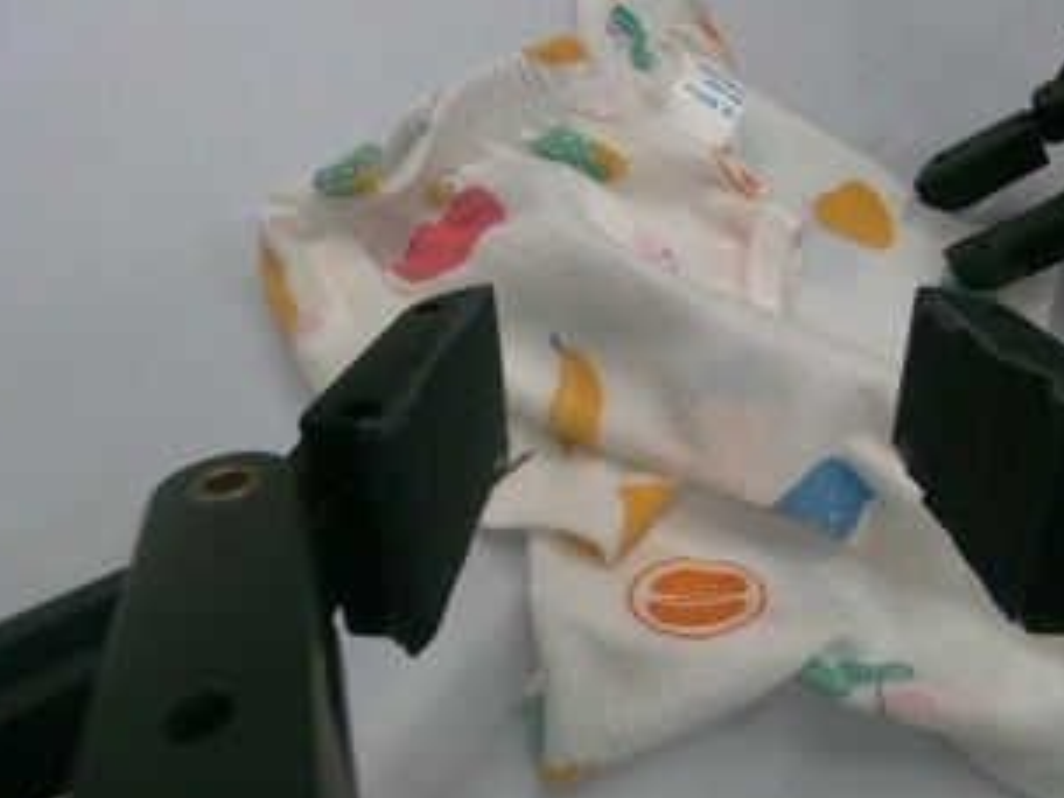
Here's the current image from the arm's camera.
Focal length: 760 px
i need the depth for the small white label @ x=705, y=99
Roughly is fine. Reply in plain English. -> The small white label @ x=705, y=99 appears at a camera distance of 214 millimeters.
How wide do my fingers need to spread to hold the small white label @ x=705, y=99? Roughly is fine. Reply in plain English. -> The small white label @ x=705, y=99 is approximately 20 millimeters in width.
How far does the camera sit from the fruit-print cloth @ x=705, y=264? Roughly is fine. Reply in plain English. -> From the viewpoint of this photo, the fruit-print cloth @ x=705, y=264 is 205 millimeters away.
